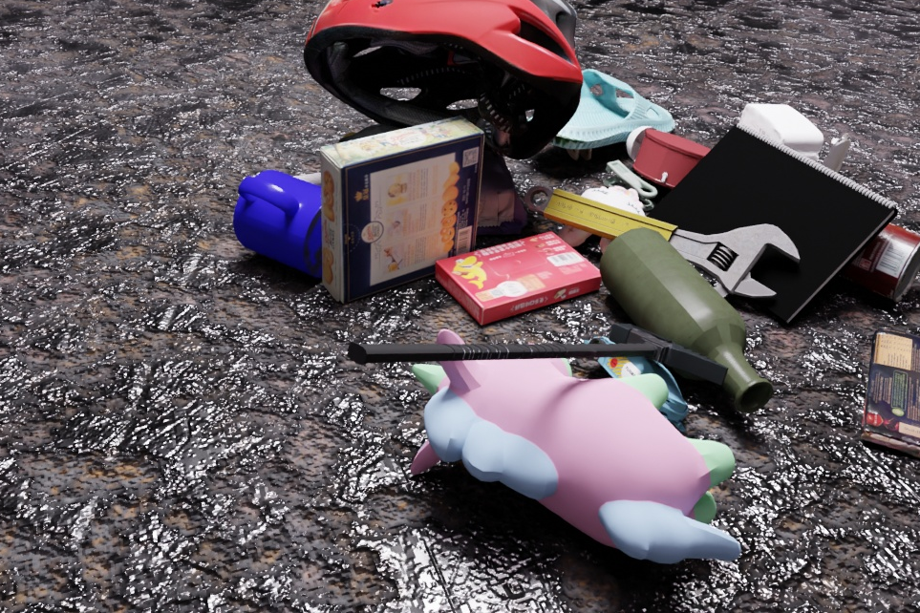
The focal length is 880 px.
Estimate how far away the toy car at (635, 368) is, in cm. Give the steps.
Endpoints: (592, 338), (688, 414)
Actual size ≈ 9.5 cm
Size in pixels = sqrt((688 - 592)^2 + (414 - 338)^2) = 122 px
Distance = focal length * actual size / size in pixels = 880 * 9.5 / 122 = 68.5 cm
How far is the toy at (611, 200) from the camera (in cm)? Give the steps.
Endpoints: (569, 245), (630, 188)
Actual size ≈ 8.7 cm
Size in pixels = sqrt((630 - 569)^2 + (245 - 188)^2) = 83 px
Distance = focal length * actual size / size in pixels = 880 * 8.7 / 83 = 92.2 cm
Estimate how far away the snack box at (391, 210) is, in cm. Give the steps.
Endpoints: (478, 127), (333, 298)
Actual size ≈ 20.1 cm
Size in pixels = sqrt((478 - 333)^2 + (298 - 127)^2) = 224 px
Distance = focal length * actual size / size in pixels = 880 * 20.1 / 224 = 79.0 cm
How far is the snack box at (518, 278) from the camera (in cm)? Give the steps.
Endpoints: (452, 295), (589, 260)
Actual size ≈ 13.3 cm
Size in pixels = sqrt((589 - 452)^2 + (295 - 260)^2) = 141 px
Distance = focal length * actual size / size in pixels = 880 * 13.3 / 141 = 83.0 cm
